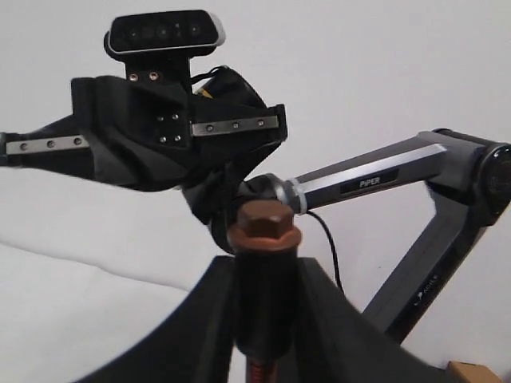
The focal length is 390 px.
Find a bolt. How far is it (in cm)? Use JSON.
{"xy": [263, 219], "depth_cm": 10.4}
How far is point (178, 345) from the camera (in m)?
0.07
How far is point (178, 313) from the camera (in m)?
0.08
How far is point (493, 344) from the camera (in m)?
0.77
